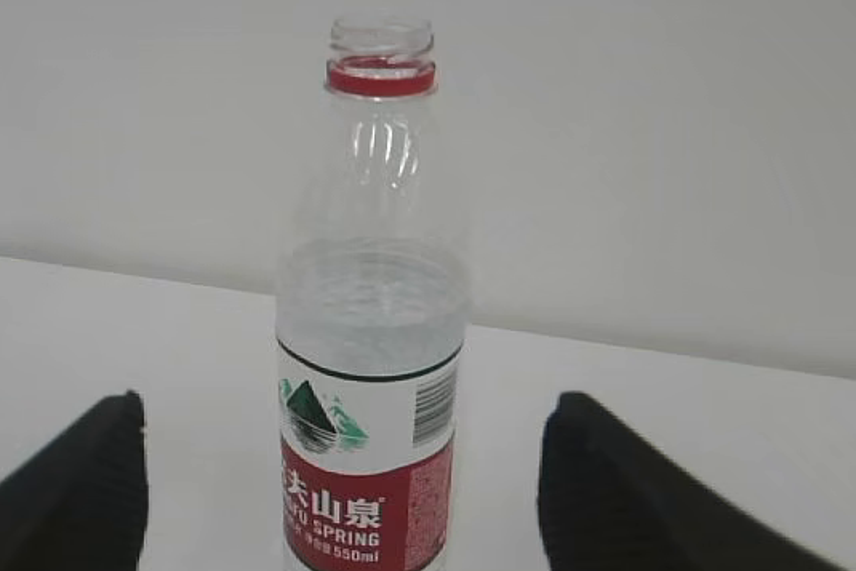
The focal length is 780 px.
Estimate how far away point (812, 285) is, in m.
0.452
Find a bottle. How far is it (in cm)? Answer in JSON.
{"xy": [370, 275], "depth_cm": 23.5}
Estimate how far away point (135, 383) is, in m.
0.444
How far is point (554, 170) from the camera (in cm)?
45.7
